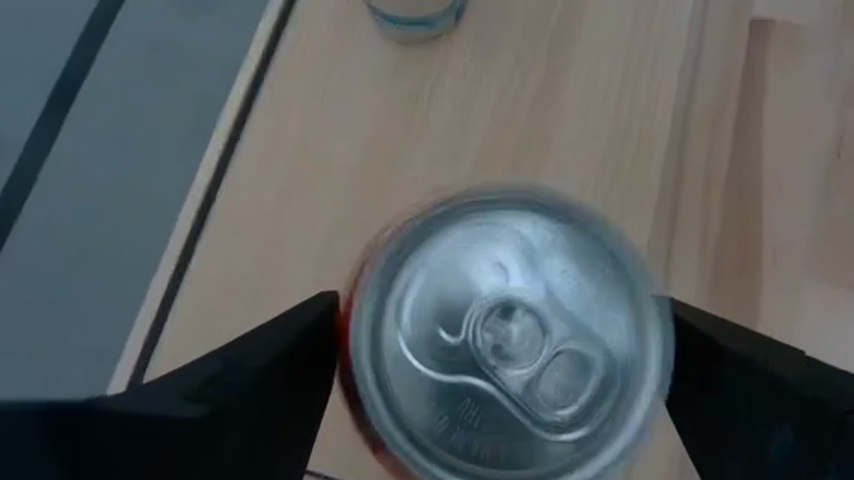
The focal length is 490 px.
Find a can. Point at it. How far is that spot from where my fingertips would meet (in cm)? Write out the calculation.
Where the fingertips would meet: pixel (505, 321), depth ≈ 11.0 cm
Can: pixel (506, 323), depth ≈ 8.4 cm
Ahead = object depth - fingertip depth = 8.4 - 11.0 = -2.6 cm
Right of the fingertips ≈ -0.2 cm
Down from the fingertips ≈ -0.4 cm
Straight-line distance = √(ahead² + right² + down²) = √((-2.6)² + (-0.2)² + (-0.4)²) = 2.6 cm
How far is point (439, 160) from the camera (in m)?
0.226
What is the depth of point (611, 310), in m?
0.085
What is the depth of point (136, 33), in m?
1.247
